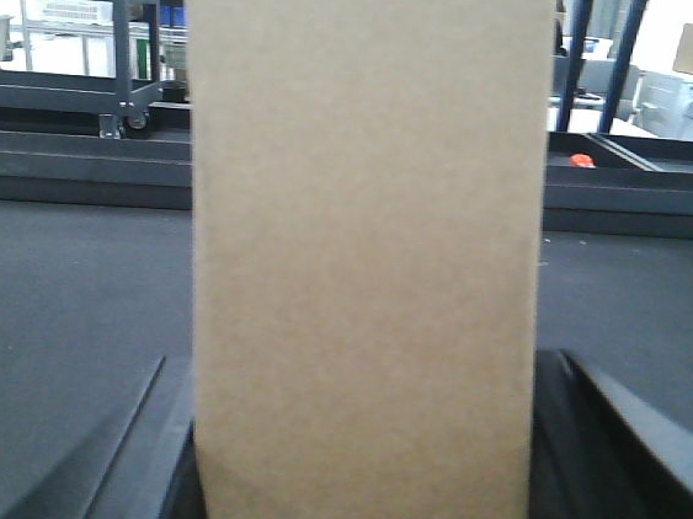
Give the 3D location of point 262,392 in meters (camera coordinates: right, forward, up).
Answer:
(-0.013, 0.095, -0.021)

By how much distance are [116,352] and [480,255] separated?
0.64m

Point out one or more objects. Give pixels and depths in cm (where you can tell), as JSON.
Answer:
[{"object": "cardboard box", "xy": [366, 235], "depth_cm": 9.1}, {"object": "wheeled rack", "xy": [122, 41]}]

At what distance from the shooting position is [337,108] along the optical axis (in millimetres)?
87

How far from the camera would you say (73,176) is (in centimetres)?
100.5

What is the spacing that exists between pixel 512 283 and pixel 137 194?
1.00 metres

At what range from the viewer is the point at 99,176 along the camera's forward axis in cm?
100.7

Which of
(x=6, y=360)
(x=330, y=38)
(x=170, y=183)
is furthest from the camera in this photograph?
(x=170, y=183)

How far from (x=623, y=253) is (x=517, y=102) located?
1.01 m

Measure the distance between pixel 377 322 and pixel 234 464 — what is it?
3.1 centimetres

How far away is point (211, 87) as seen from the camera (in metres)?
0.09

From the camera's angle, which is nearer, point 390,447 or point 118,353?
point 390,447

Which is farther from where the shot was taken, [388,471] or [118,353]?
[118,353]

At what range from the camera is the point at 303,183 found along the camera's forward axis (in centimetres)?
9.0

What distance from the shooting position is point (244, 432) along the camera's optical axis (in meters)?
0.10

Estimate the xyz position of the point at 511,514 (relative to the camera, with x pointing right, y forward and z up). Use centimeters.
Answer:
(2.5, 9.6, -3.9)

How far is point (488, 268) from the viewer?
9.3 cm

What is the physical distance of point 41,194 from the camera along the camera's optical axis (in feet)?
3.31
